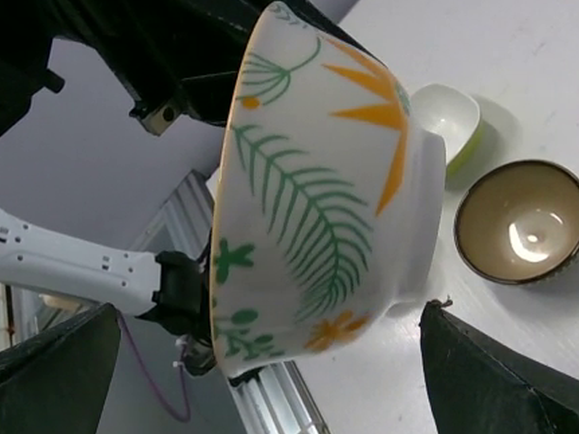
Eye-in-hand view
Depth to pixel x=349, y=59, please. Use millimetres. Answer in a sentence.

The camera sees pixel x=349, y=59 at a depth of 143 millimeters.

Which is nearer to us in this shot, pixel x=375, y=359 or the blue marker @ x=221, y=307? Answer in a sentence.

There isn't a blue marker in this view.

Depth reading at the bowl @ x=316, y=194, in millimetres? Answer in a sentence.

The z-distance from the camera to the bowl @ x=316, y=194 is 124 millimeters.

